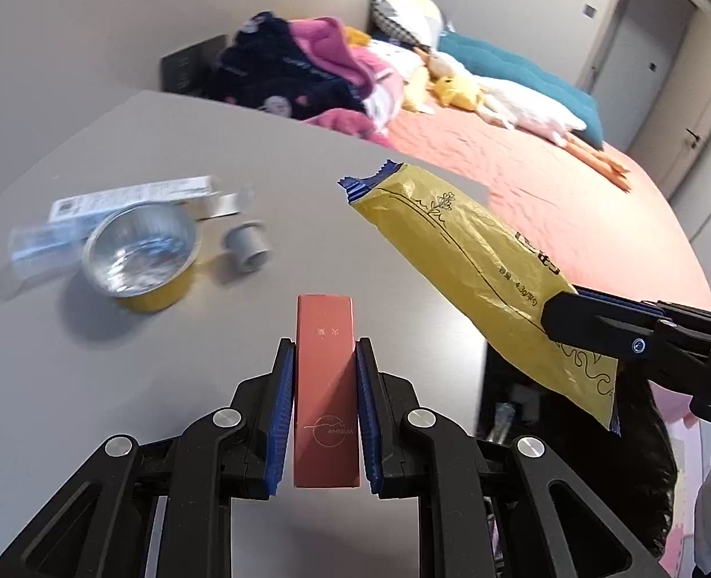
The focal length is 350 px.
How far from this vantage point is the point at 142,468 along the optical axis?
0.062 meters

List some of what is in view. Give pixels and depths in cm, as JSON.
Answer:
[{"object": "foil cup", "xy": [142, 257], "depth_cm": 22.6}, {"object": "small grey cap", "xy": [244, 246], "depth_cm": 22.6}, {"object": "slim orange box", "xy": [325, 389], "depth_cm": 10.6}, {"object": "grey table", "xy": [38, 395], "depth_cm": 14.6}, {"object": "bed", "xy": [525, 182], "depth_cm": 101.2}, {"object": "white carton", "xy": [135, 197], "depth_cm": 22.6}]

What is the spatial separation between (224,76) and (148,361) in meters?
0.492

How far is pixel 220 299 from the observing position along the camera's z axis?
0.734 feet

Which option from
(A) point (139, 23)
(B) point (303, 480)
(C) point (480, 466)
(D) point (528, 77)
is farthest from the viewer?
(D) point (528, 77)

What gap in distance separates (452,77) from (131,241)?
143.0cm

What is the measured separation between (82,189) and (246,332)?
9.03 inches

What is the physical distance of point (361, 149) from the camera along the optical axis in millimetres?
370

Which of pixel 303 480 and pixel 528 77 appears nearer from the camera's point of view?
pixel 303 480

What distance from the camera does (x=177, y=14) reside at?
0.359 meters

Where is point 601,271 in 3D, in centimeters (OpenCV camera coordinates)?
(71.3, -4.0, 84.1)

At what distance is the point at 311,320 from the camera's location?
0.381ft

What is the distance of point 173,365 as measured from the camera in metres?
0.188

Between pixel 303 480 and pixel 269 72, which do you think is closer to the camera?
pixel 303 480

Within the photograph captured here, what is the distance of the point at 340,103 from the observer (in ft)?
1.600

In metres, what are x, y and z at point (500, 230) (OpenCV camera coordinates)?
(0.054, -0.021, 0.122)

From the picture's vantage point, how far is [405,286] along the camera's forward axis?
0.266 metres

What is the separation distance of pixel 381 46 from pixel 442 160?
82.5 cm
